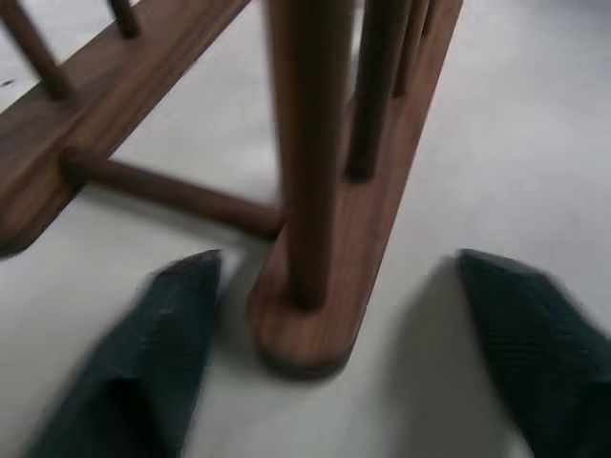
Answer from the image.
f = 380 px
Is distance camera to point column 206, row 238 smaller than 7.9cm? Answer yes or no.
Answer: No
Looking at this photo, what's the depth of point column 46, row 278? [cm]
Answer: 9.9cm
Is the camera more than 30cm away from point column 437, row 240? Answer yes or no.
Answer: No
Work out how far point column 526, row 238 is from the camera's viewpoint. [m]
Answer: 0.105m
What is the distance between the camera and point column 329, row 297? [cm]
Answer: 8.3cm
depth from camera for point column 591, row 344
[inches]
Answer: 2.4in
